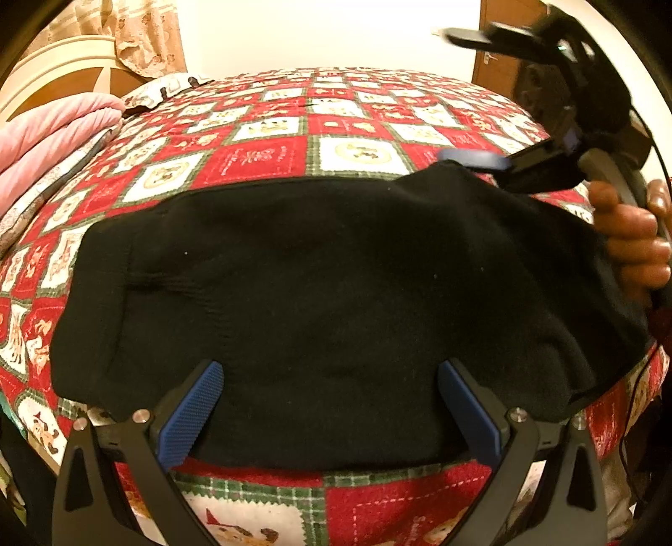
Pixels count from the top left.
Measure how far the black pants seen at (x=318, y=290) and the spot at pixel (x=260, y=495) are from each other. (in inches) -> I get 3.9 inches.
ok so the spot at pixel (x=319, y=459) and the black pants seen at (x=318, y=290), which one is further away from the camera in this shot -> The black pants seen at (x=318, y=290) sits farther back.
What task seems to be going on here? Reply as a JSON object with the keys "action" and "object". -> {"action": "folding or handling", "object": "black fabric item"}
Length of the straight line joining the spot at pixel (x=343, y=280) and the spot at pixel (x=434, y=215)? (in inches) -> I'd say 2.3 inches.
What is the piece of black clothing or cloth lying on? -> It is lying on a bed covered with a patterned bedspread.
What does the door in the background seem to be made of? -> It seems to be made of wood.
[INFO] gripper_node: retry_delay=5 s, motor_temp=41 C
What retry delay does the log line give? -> The log line gives a retry delay of 5 s.
